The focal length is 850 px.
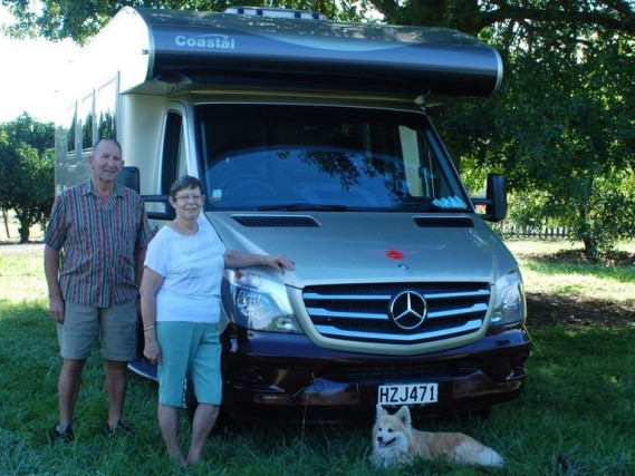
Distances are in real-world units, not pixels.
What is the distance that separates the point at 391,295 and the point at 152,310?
53.9 inches

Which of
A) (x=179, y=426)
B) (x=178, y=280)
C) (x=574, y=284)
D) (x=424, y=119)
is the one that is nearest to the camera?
(x=178, y=280)

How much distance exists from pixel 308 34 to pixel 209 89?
803 millimetres

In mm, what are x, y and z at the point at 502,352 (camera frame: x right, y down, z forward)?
(1136, 705, 5226)

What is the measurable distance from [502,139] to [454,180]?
6.01 ft

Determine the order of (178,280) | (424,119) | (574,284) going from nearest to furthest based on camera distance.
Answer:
(178,280) < (424,119) < (574,284)

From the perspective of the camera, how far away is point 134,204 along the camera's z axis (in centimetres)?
526

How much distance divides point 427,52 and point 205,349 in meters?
2.75

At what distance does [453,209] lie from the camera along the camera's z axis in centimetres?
625

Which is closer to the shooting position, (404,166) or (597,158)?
(404,166)

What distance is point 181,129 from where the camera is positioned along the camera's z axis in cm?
609

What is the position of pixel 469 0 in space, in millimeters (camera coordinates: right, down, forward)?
(1696, -2656, 9529)

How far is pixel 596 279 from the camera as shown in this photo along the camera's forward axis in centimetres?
1508

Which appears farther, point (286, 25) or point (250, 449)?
point (286, 25)

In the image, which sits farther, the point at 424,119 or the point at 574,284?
the point at 574,284

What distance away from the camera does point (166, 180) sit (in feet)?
20.5

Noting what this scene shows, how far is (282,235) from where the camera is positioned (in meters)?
5.24

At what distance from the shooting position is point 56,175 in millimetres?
10544

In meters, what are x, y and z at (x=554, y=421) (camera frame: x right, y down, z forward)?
(1.59, 1.24, 5.72)

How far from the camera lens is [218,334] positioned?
479cm

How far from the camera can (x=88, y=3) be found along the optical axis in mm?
9568

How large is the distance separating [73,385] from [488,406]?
2.59 meters

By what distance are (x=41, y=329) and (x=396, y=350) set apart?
5.43 m
